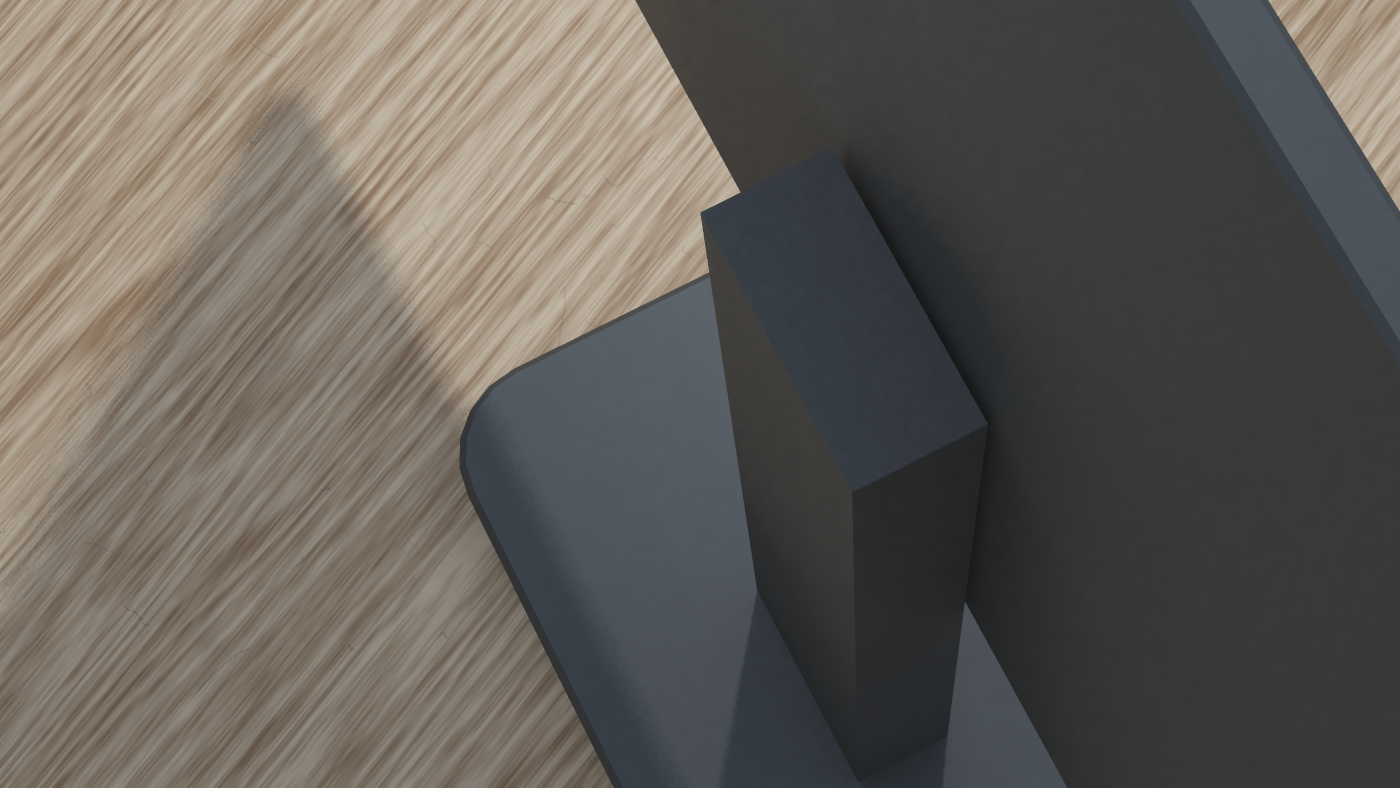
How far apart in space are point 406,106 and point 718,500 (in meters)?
0.143

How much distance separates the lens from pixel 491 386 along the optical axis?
2.584ft

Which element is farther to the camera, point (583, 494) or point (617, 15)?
point (617, 15)

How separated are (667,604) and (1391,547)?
459 millimetres

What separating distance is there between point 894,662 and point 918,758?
12.1 centimetres

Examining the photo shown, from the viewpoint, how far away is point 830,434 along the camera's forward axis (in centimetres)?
49.6

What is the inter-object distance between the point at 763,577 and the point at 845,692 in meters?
0.067

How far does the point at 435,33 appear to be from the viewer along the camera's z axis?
32.59 inches

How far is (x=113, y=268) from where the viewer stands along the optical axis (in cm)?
81.2

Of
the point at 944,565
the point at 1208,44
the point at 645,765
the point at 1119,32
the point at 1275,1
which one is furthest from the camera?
the point at 1275,1

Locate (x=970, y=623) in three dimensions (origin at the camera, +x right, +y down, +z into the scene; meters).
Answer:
(0.068, 0.058, 0.761)

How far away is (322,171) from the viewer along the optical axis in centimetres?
81.7

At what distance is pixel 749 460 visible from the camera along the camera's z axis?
62.8 centimetres

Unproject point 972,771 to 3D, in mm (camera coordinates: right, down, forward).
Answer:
(67, 93, 750)

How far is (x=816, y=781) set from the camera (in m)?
0.751

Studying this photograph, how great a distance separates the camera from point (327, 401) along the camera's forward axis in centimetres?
79.8

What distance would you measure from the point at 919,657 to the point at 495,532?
0.165 meters

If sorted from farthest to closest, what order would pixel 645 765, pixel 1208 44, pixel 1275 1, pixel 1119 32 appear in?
pixel 1275 1 → pixel 645 765 → pixel 1119 32 → pixel 1208 44

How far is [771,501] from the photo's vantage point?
625 mm

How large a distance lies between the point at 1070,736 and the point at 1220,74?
299 mm

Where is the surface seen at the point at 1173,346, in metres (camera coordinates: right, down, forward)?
(0.057, -0.006, 0.362)

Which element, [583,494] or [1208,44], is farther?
[583,494]
